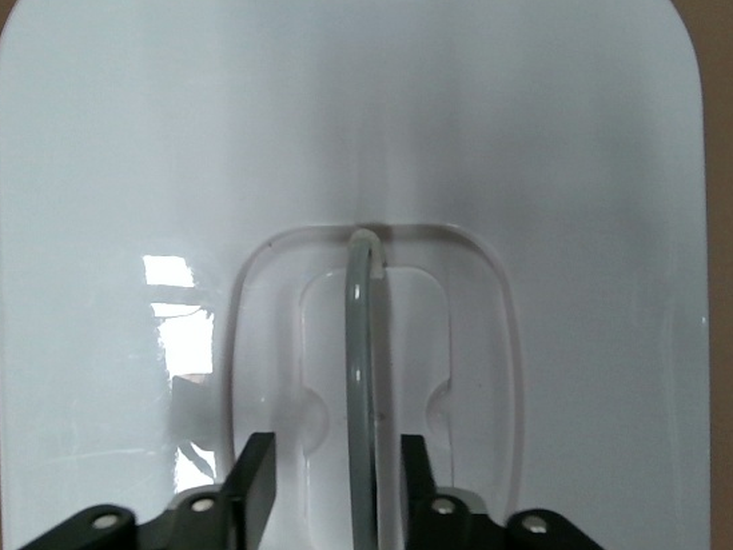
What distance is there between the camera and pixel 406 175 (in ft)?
0.717

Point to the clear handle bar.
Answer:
[361,383]

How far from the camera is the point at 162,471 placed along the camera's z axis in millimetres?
215

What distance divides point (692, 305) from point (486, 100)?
0.130 metres

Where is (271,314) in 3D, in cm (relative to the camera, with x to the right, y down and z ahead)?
(-4.0, 1.6, 21.7)

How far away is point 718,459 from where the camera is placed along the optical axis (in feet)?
0.788

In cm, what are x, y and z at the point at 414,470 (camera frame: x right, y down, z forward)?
(1.3, 5.2, 13.8)

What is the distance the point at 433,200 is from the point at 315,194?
50 millimetres

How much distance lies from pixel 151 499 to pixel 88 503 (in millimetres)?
26

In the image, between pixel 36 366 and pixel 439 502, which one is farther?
pixel 36 366

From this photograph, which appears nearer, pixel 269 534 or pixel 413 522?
pixel 413 522

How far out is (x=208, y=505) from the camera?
0.117 m

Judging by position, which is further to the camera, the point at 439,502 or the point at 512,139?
the point at 512,139

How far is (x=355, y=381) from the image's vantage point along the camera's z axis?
19.8 centimetres

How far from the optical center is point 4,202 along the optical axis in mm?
207

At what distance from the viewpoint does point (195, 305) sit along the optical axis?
0.214 m

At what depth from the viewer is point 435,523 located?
0.110 metres

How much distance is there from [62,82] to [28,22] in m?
0.027
